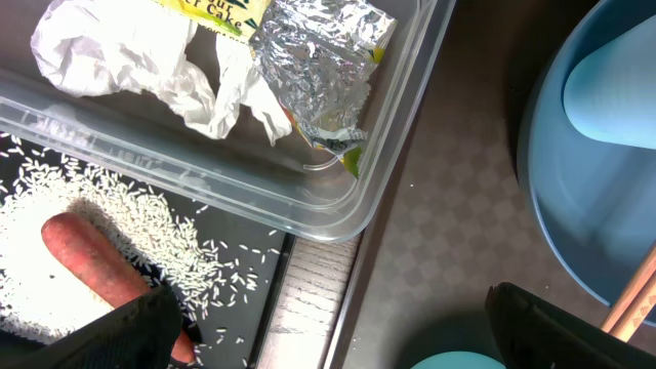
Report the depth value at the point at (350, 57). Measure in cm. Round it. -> 16 centimeters or so.
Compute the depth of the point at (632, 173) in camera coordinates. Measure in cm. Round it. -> I'd estimate 21 centimeters.
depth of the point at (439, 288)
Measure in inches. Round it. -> Close to 9 inches.
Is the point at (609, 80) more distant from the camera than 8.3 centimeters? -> yep
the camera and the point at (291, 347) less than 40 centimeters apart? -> yep
